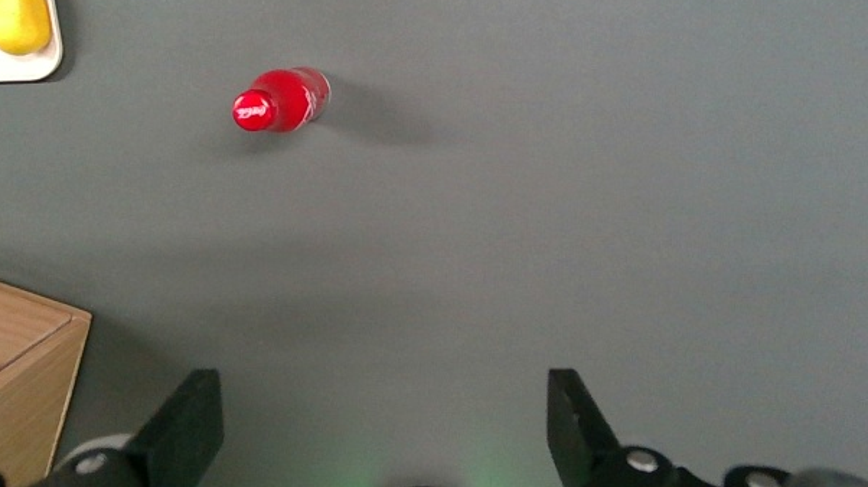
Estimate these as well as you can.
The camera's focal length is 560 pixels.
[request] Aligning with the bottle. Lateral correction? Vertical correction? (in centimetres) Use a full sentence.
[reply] Aligning the claw with the bottle in the tool frame takes 8.7 centimetres left and 8.7 centimetres up.
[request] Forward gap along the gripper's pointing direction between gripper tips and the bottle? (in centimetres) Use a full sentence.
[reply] Measured along the approach axis, the fingertips are short of the bottle by 27.5 centimetres.
